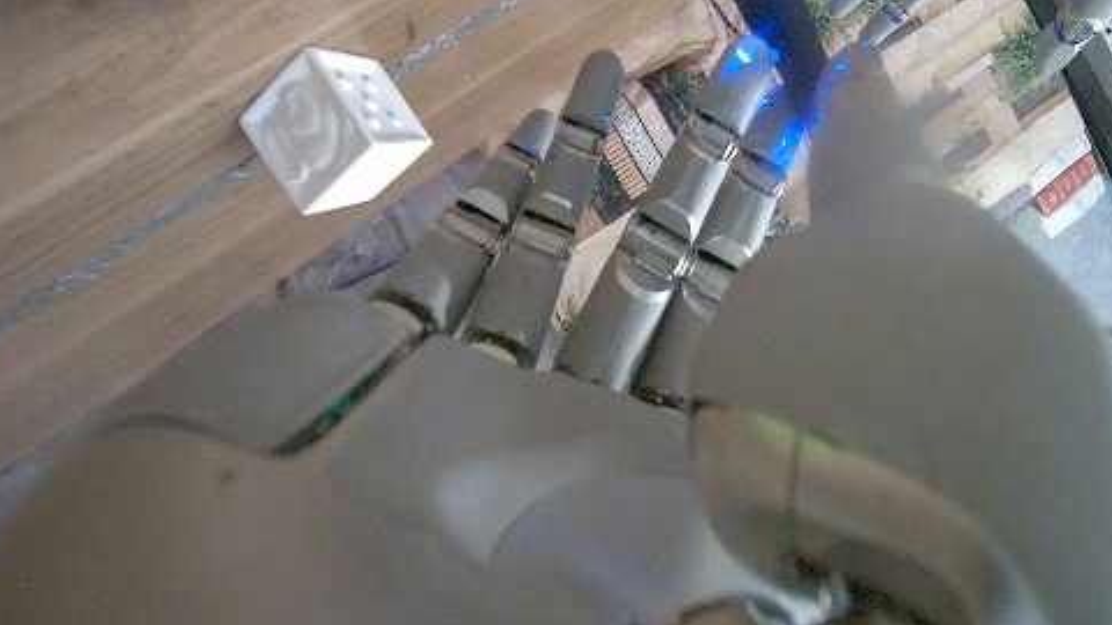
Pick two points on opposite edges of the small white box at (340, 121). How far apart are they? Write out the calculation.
Actual size ≈ 7.2 cm
Endpoints: (272, 171), (394, 83)
Size in the image = √((394 - 272)² + (171 - 83)²) = 150 px
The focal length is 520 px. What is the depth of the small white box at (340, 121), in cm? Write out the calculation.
Distance = focal length × actual size / size in the image = 520 × 7.2 / 150 = 25.0 cm
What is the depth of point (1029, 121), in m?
0.754
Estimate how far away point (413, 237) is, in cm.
55.5
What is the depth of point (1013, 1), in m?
0.765
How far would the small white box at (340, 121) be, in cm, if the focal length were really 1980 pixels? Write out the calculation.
Distance = focal length × actual size / size in the image = 1980 × 7.2 / 150 = 95.0 cm
